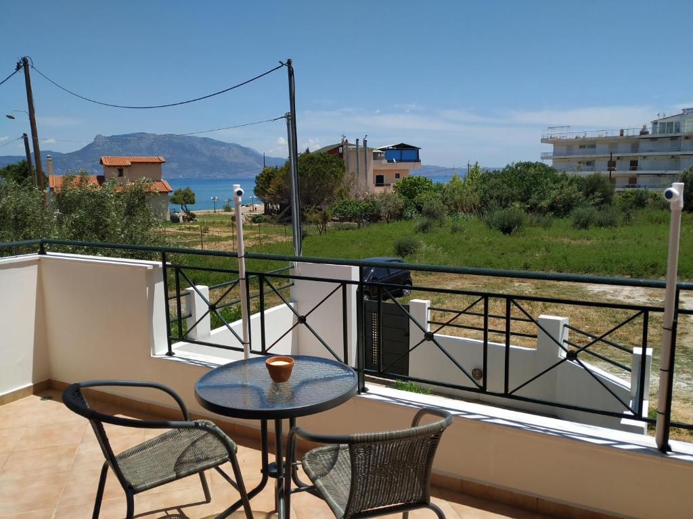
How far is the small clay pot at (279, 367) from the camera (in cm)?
202.9
